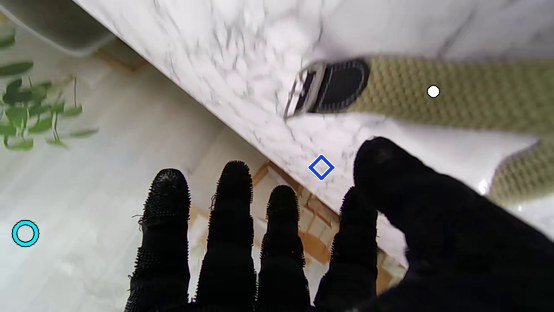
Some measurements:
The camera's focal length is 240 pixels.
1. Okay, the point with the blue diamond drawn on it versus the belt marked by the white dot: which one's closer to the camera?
The belt marked by the white dot.
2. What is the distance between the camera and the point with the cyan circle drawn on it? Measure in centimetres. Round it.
Approximately 36 cm.
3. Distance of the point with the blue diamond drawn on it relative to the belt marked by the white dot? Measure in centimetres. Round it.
Approximately 25 cm.
